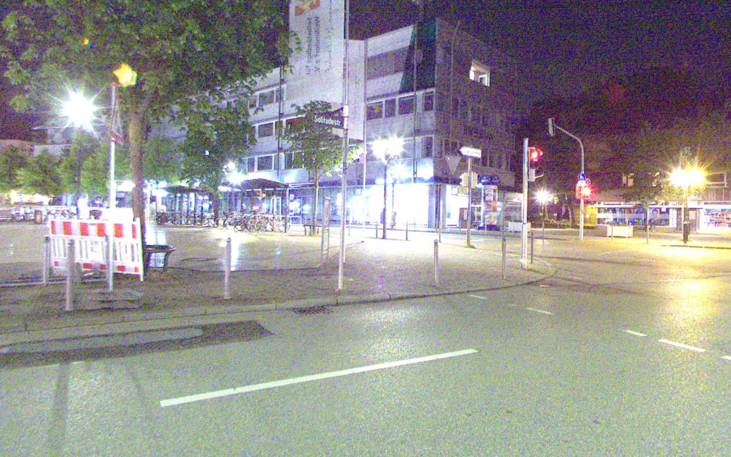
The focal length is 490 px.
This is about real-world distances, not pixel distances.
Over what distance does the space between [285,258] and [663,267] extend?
1048 cm

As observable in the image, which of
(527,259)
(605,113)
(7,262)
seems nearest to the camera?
(7,262)

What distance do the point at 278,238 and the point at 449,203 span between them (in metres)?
25.2

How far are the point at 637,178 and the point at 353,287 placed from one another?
41804mm

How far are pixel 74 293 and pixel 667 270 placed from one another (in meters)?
13.3

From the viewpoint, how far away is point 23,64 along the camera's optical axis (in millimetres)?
8062

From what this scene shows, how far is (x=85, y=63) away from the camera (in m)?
8.78

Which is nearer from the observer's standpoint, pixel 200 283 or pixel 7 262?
pixel 200 283

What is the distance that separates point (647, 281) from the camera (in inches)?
408

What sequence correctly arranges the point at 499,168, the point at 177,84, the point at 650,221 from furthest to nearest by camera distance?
the point at 650,221, the point at 499,168, the point at 177,84

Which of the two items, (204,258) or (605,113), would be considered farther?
(605,113)

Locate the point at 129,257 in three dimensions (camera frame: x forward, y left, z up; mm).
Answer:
(8965, 4242, -496)

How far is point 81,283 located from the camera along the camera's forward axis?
8.24m

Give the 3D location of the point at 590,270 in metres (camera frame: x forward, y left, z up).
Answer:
(12.45, -5.87, -1.04)

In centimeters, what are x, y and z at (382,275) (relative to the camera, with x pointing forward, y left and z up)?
(1036, -37, -96)

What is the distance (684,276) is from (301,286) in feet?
30.5

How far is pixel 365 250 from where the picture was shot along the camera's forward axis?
15.2 m

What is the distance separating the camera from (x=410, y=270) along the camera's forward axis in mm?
11236

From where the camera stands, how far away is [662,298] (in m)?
8.20

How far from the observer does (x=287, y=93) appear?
12.5 meters

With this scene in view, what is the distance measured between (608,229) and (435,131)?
580 inches

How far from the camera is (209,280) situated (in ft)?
29.2

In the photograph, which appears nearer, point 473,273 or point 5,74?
point 5,74
